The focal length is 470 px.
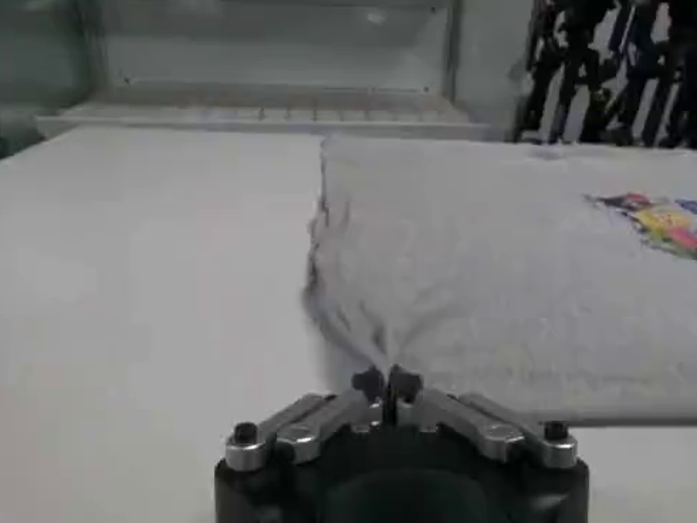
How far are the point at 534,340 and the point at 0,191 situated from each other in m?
0.469

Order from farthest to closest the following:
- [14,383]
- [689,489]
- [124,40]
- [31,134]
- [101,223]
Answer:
[124,40] → [31,134] → [101,223] → [14,383] → [689,489]

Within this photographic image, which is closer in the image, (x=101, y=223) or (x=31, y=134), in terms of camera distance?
(x=101, y=223)

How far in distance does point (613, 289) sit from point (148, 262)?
0.315m

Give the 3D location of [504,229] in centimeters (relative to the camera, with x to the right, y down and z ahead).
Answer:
(12.9, -2.6, 38.4)

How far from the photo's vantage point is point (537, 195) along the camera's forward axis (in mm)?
461

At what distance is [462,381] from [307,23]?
3.990 feet

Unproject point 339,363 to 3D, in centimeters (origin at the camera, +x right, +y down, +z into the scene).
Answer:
(-0.4, 5.3, 24.3)

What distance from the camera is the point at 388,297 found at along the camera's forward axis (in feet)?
0.924

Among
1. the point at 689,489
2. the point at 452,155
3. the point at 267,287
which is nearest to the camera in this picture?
the point at 689,489

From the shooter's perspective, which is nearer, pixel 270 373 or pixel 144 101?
pixel 270 373

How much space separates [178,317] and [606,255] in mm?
307

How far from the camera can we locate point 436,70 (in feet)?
4.234

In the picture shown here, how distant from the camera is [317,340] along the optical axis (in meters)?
0.261

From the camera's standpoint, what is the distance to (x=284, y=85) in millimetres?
1278

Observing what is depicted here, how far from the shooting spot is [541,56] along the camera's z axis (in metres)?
1.200

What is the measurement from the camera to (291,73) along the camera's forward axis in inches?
50.14

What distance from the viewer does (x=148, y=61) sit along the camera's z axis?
4.040 feet

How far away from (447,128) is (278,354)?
844 millimetres

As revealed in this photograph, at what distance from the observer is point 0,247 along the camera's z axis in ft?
1.118

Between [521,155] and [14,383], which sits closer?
[14,383]

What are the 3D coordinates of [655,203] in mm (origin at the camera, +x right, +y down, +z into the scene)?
(299, -56, 449)

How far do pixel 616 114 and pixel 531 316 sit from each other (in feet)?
3.672
